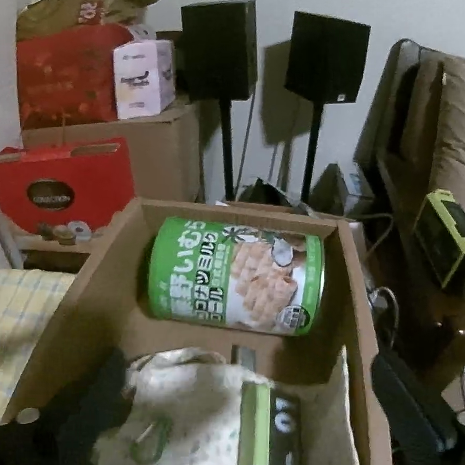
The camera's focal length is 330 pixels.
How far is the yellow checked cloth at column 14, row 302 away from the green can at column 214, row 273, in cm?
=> 27.0 centimetres
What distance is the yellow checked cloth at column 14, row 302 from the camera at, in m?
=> 0.320 metres
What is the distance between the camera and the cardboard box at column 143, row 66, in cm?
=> 52.8 centimetres
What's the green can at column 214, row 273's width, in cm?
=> 8.7 centimetres
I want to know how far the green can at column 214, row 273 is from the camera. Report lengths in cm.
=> 25.2 centimetres
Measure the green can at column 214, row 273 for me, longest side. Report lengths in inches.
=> 5.5 inches
